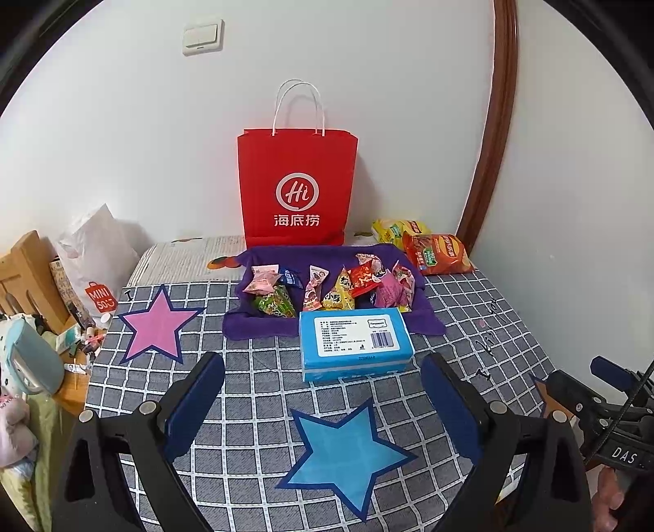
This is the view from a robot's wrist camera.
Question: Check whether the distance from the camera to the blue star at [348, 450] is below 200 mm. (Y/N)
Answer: N

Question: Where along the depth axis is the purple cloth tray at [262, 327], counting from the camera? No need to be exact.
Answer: It's roughly 376 mm from the lens.

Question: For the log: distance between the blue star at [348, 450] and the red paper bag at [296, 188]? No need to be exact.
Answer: ~447 mm

